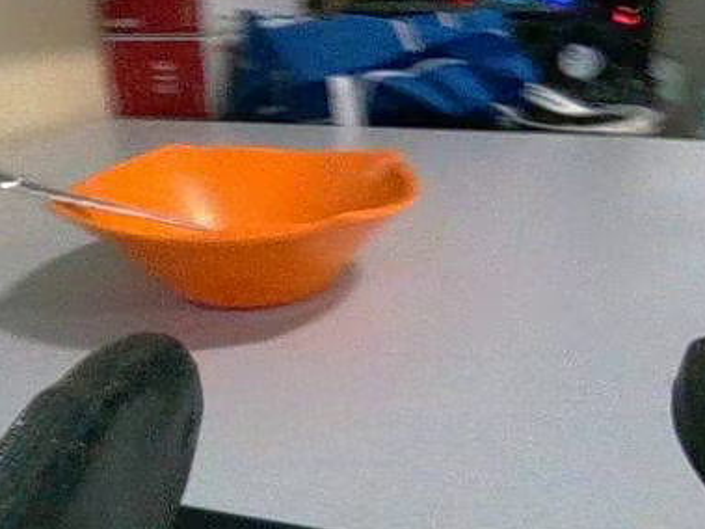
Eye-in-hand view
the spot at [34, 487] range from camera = 0.062 meters
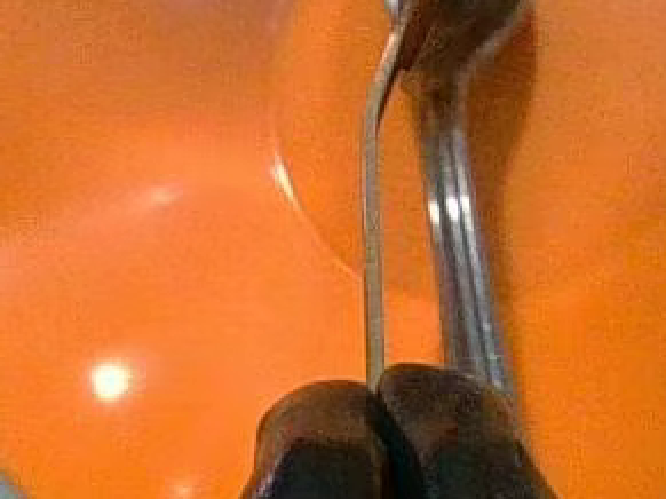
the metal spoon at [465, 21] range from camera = 0.155 meters
